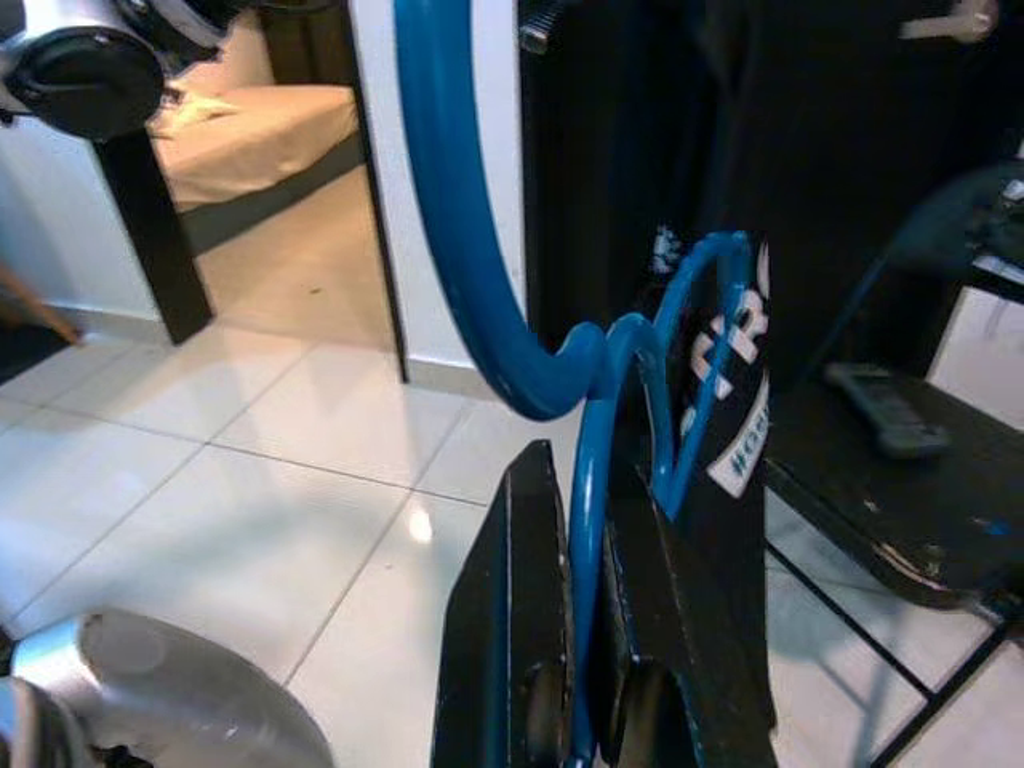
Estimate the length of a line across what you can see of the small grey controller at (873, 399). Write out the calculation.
Actual size ≈ 17.7 cm
Opposite edges: (838, 363), (928, 456)
Apparent size = √((928 − 838)² + (456 − 363)²) = 129 px
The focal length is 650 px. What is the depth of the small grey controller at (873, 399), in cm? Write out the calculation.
Distance from the camera = focal length × actual size ÷ apparent size = 650 × 17.7 ÷ 129 = 89.2 cm
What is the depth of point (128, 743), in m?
0.336
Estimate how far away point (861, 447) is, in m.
0.866
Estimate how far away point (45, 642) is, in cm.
33.8
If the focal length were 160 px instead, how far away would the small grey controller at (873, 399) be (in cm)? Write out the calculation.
Distance from the camera = focal length × actual size ÷ apparent size = 160 × 17.7 ÷ 129 = 22.0 cm
